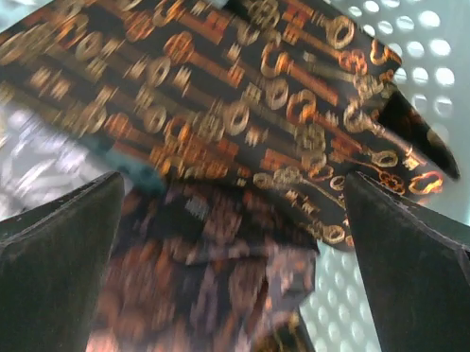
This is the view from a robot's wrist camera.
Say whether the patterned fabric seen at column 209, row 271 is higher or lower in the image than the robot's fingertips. Lower.
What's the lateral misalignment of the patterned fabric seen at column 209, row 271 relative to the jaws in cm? Left 1.1 centimeters.
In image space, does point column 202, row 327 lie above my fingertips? No.
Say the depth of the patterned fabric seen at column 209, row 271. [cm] 15.3 centimeters.
